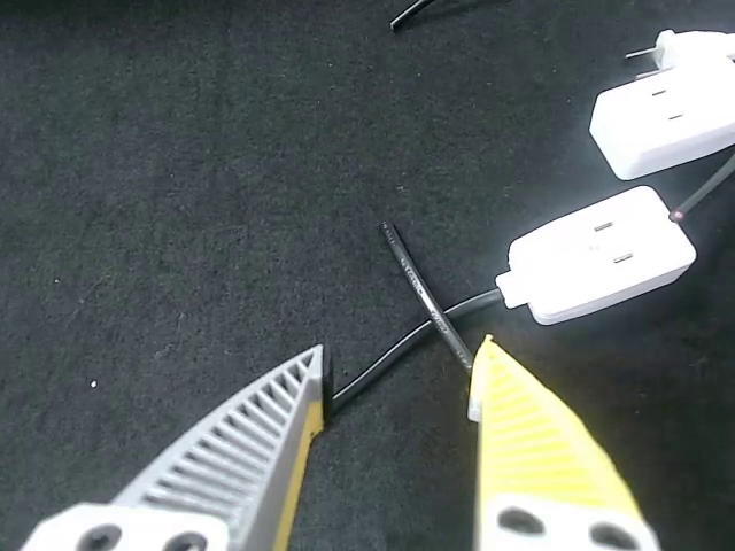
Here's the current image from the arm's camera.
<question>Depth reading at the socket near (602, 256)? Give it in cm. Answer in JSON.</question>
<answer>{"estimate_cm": 16.2}</answer>
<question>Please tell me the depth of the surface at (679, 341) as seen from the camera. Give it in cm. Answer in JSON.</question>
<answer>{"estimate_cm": 16.8}</answer>
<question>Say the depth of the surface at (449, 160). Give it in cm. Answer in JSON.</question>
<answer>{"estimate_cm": 20.7}</answer>
